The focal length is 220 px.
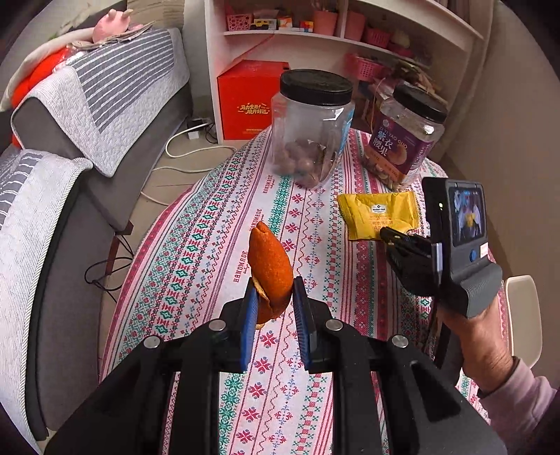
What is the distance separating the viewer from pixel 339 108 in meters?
0.219

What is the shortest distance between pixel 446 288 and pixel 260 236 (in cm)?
15.5

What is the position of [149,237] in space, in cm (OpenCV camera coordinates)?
(-17.7, 0.8, 26.5)

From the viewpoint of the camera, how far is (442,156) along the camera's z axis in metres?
0.801

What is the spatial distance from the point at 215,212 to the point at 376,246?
0.758ft

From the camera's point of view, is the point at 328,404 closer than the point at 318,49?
Yes

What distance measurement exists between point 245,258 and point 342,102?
0.220 metres

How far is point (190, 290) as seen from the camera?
0.747 feet

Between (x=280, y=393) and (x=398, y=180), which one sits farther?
(x=398, y=180)

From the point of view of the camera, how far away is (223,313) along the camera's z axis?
3.49 inches

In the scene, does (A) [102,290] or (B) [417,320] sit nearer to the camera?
(B) [417,320]

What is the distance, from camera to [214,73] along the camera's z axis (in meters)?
0.580

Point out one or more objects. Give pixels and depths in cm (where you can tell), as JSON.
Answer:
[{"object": "red box", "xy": [248, 98], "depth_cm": 68.2}, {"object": "purple-labelled cashew jar", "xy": [406, 137], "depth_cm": 25.2}, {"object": "white shelf", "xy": [315, 35]}, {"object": "patterned tablecloth", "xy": [209, 217], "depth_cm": 29.1}, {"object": "orange peel", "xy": [269, 265], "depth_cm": 10.5}]

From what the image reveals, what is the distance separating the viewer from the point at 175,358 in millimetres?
64

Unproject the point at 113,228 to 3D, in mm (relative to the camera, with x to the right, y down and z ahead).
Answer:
(-469, -11, 497)

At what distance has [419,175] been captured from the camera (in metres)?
0.361

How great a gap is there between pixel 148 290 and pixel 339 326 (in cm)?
23.2

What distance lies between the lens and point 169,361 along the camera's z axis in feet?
0.204
